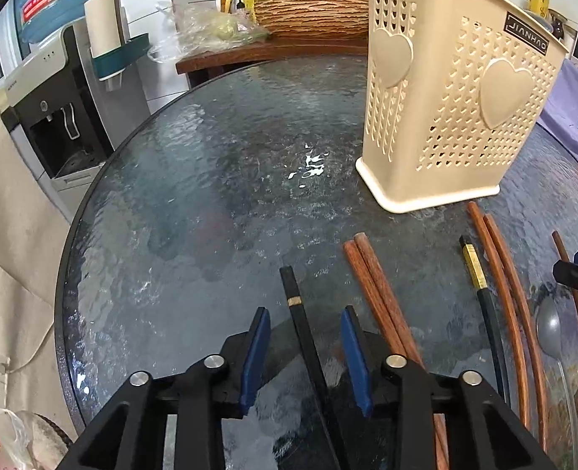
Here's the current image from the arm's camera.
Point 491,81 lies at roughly 0.086 m from the camera.
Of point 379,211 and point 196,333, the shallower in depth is point 196,333.
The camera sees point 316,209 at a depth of 0.174 m.
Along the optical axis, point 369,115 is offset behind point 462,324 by 0.040 m.
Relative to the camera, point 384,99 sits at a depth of 0.130 m.
